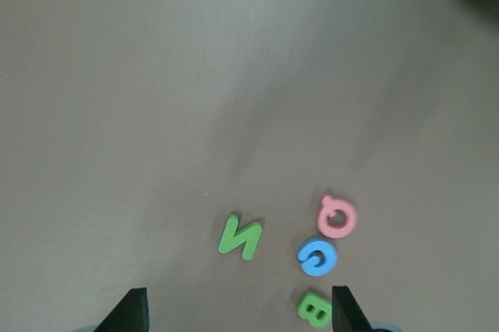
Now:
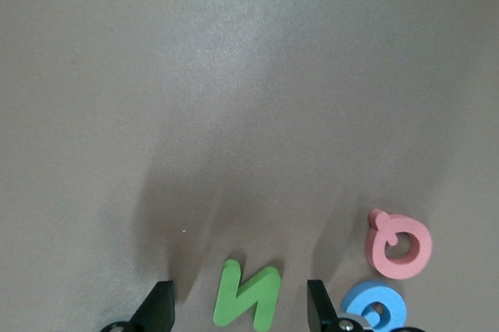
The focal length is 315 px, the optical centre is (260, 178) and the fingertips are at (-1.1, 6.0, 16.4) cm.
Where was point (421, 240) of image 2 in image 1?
[351, 215]
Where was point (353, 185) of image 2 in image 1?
[313, 177]
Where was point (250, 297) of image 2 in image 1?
[242, 238]
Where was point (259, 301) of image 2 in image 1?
[247, 241]
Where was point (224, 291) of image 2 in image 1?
[226, 233]
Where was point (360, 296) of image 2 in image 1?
[308, 246]
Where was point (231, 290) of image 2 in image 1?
[231, 232]
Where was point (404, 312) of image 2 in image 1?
[335, 258]
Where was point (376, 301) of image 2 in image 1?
[317, 250]
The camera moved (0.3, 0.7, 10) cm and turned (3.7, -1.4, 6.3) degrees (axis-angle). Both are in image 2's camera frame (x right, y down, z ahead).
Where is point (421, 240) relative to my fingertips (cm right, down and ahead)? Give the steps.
Match in image 1: (351, 215)
Lens distortion: small
Without the rotation = (351, 215) rotated by (-3.7, 1.4, -6.3) degrees = (365, 225)
Shift in x = 365 - 421 = -56 px
Pixels from centre = 365 - 260 = 105 px
Depth = (focal length * move right - pixels from centre * move ahead) / shift = (315 * 0.3 - 105 * 10) / (-56) = (94.5 - 1050) / (-56) = -955.5 / (-56) = 17.1 cm
Right of the camera = (x - centre x) * depth / focal length = (421 - 260) * 17.1 / 315 = 8.7 cm
Down from the camera = (y - centre y) * depth / focal length = (240 - 178) * 17.1 / 315 = 3.4 cm
Offset = (right, down, depth) - fingertips = (8.7, 3.4, 17.1) - (-1.1, 6.0, 16.4) = (9.8, -2.6, 0.7) cm
Between the fingers? no
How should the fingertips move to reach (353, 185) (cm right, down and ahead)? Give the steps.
Match in image 1: (313, 177)
Lens distortion: small
Without the rotation = (313, 177) rotated by (-3.7, 1.4, -6.3) degrees = (322, 191)
Shift in x = 322 - 353 = -31 px
Pixels from centre = 322 - 260 = 62 px
Depth = (focal length * move right - pixels from centre * move ahead) / shift = (315 * 0.3 - 62 * 10) / (-31) = (94.5 - 620) / (-31) = -525.5 / (-31) = 17.0 cm
Right of the camera = (x - centre x) * depth / focal length = (353 - 260) * 17.0 / 315 = 5.0 cm
Down from the camera = (y - centre y) * depth / focal length = (185 - 178) * 17.0 / 315 = 0.4 cm
Offset = (right, down, depth) - fingertips = (5.0, 0.4, 17.0) - (-1.1, 6.0, 16.4) = (6.1, -5.6, 0.6) cm
Between the fingers? no
